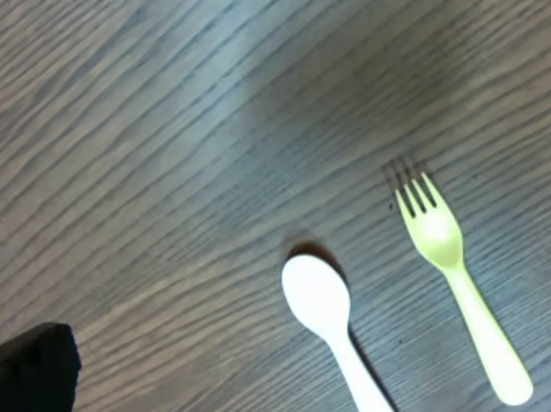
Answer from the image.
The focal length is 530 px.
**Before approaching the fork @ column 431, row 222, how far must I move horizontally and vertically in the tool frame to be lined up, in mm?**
58 millimetres to the right; 74 millimetres down

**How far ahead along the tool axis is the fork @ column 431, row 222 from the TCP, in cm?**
16.9 centimetres

